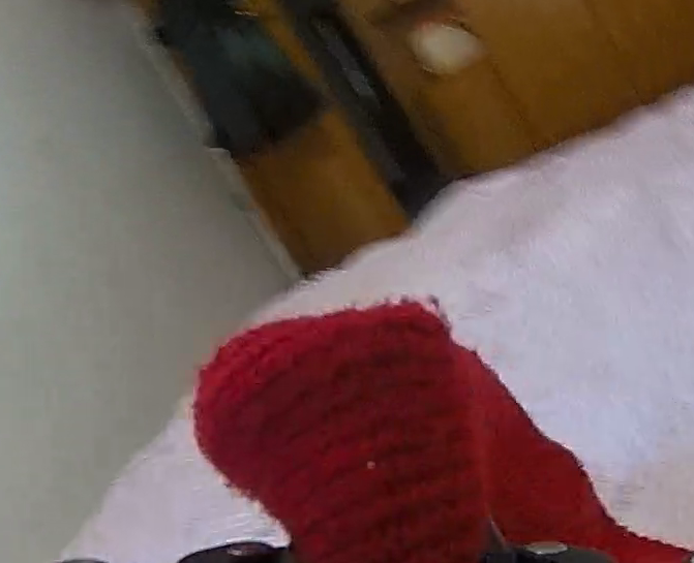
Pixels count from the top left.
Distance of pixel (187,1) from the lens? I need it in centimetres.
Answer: Approximately 318.7 cm.
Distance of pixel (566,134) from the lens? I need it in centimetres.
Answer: Approximately 271.4 cm.
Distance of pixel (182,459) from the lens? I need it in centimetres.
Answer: Approximately 109.2 cm.
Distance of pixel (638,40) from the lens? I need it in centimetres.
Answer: Approximately 248.9 cm.
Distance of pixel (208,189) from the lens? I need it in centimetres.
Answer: Approximately 370.9 cm.
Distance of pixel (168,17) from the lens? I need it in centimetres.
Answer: Approximately 329.0 cm.
